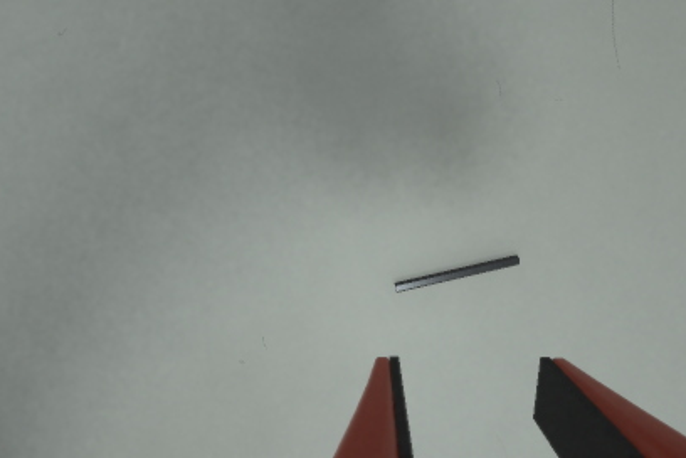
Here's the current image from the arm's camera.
The remaining forward travel before the fingers are even with the driver bit at (458, 273) is 0.155 m.
From the fingertips, the distance to the spot at pixel (523, 83) comes to 0.205 m.
The horizontal offset in the image from the tool tip to the spot at pixel (663, 342) is 0.168 m right.
The axial distance from the jaws to the spot at pixel (663, 342) is 0.159 m.
